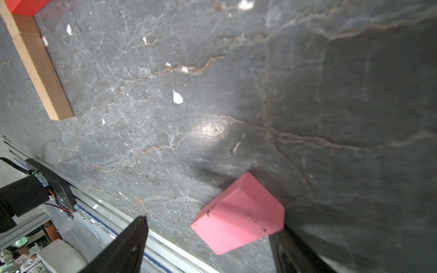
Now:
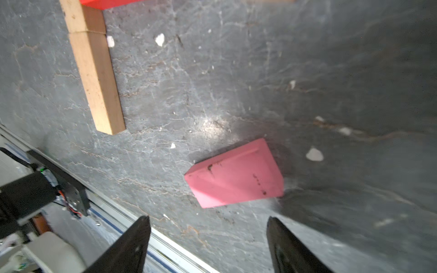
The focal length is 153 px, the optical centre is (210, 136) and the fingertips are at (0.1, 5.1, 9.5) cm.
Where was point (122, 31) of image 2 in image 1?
[48, 30]
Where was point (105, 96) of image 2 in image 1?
[47, 87]
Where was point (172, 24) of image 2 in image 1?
[71, 14]
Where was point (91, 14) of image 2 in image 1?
[22, 20]
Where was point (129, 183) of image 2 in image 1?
[91, 169]
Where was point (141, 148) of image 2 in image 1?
[88, 131]
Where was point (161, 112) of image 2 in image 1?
[88, 92]
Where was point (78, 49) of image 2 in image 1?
[20, 51]
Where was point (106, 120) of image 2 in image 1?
[52, 108]
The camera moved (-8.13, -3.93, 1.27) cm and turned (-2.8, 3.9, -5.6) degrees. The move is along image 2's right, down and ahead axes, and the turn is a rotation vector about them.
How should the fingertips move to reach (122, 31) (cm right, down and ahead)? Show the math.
Match in image 1: (48, 30)
Lens distortion: small
Corrected for the turn = (48, 30) rotated by (2.8, -3.9, 5.6) degrees = (30, -9)
Disparity in x = 30 − 122 = -92 px
Pixels from centre = 30 − 210 = -180 px
Depth = (focal length × move right − pixels from centre × move ahead) / disparity = (153 × (-8.13) − (-180) × 1.27) / (-92) = (-1243.89 − (-228.6)) / (-92) = -1015.29 / (-92) = 11.0 cm
Right of the camera ≈ -6.4 cm
Down from the camera ≈ -7.1 cm
From the fingertips = (right, down, depth) − fingertips = (-6.4, -7.1, 11.0) − (0.1, 5.1, 9.5) = (-6.5, -12.2, 1.5) cm
Would the fingertips close on that exact spot? no
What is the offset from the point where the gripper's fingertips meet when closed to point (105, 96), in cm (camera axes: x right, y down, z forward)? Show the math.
Match in image 1: (47, 87)
Lens distortion: small
Corrected for the turn = (47, 87) rotated by (2.8, -3.9, 5.6) degrees = (26, 56)
Disparity in x = 26 − 105 = -79 px
Pixels from centre = 26 − 210 = -184 px
Depth = (focal length × move right − pixels from centre × move ahead) / disparity = (153 × (-8.13) − (-184) × 1.27) / (-79) = (-1243.89 − (-233.68)) / (-79) = -1010.21 / (-79) = 12.8 cm
Right of the camera ≈ -8.7 cm
Down from the camera ≈ -3.1 cm
From the fingertips = (right, down, depth) − fingertips = (-8.7, -3.1, 12.8) − (0.1, 5.1, 9.5) = (-8.8, -8.2, 3.3) cm
Would the fingertips close on that exact spot? no
